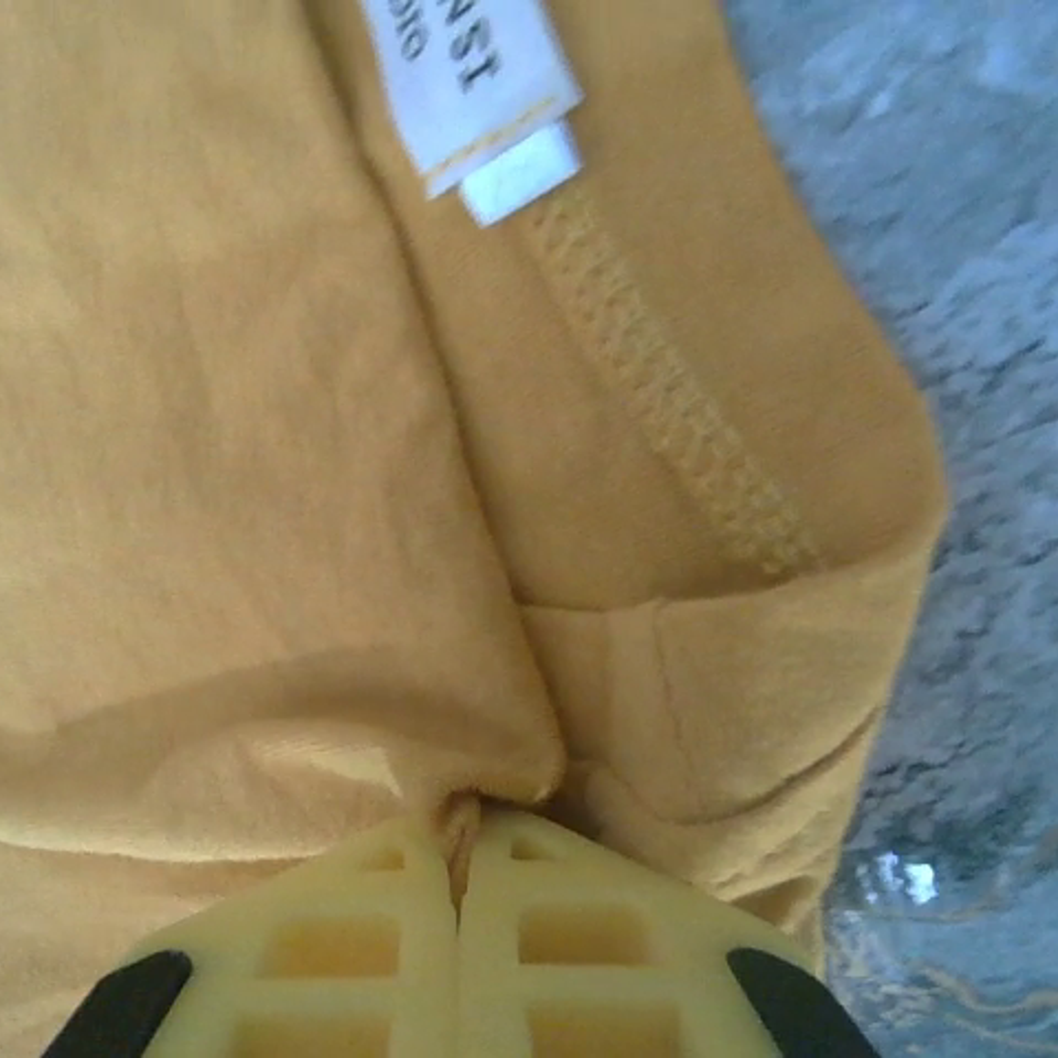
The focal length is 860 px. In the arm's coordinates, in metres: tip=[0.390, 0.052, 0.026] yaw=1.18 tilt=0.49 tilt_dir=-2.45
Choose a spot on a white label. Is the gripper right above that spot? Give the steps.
White label: pixel (481, 89)
Where the gripper would land: (485, 820)
Error right in the picture ≈ 0.002 m
Error up in the picture ≈ 0.077 m
Picture right, in the arm's axes = (cos(yaw), sin(yaw)) = (cos(1.18), sin(1.18)) = (0.381, 0.925)
Picture up, in the arm's axes = (-sin(yaw), cos(yaw)) = (-0.925, 0.381)
Move = error right × picture right + error up × picture up = 0.002 × (0.381, 0.925) + 0.077 × (-0.925, 0.381) = (-0.070, 0.031) m
Target = tip + move = (0.390, 0.052) + (-0.070, 0.031) = (0.320, 0.083) m
Length of the move = √((-0.070)² + 0.031²) = 0.077 m
Lined up (within 0.02 m)? 0.077 ≥ 0.02, so no
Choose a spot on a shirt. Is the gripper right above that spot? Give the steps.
Shirt: pixel (71, 441)
Where the gripper would land: (485, 820)
Error right in the picture ≈ -0.056 m
Error up in the picture ≈ 0.043 m
Picture right, in the arm's axes = (cos(yaw), sin(yaw)) = (cos(1.18), sin(1.18)) = (0.381, 0.925)
Picture up, in the arm's axes = (-sin(yaw), cos(yaw)) = (-0.925, 0.381)
Move = error right × picture right + error up × picture up = -0.056 × (0.381, 0.925) + 0.043 × (-0.925, 0.381) = (-0.061, -0.035) m
Target = tip + move = (0.390, 0.052) + (-0.061, -0.035) = (0.329, 0.017) m
Length of the move = √((-0.061)² + (-0.035)²) = 0.070 m
Lined up (within 0.02 m)? 0.070 ≥ 0.02, so no
